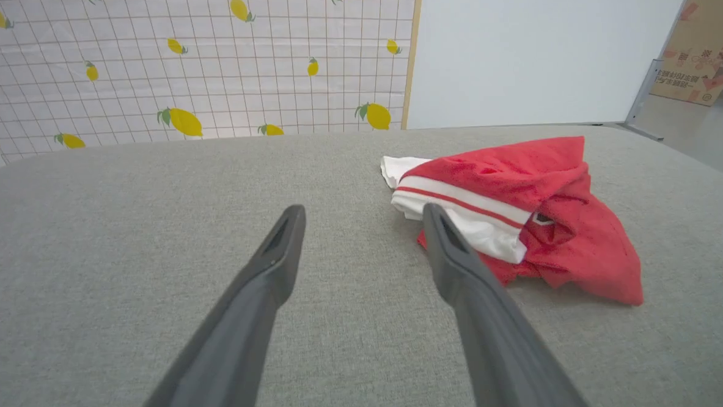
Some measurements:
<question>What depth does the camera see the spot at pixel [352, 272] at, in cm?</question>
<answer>22.2 centimetres</answer>
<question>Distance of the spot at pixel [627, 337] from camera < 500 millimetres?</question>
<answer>yes</answer>
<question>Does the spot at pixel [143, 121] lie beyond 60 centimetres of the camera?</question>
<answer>yes</answer>
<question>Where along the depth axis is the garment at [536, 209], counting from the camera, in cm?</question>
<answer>19.7 centimetres</answer>
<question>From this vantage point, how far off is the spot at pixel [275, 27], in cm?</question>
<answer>76.0 centimetres</answer>
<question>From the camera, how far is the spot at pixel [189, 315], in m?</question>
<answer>0.188 metres</answer>
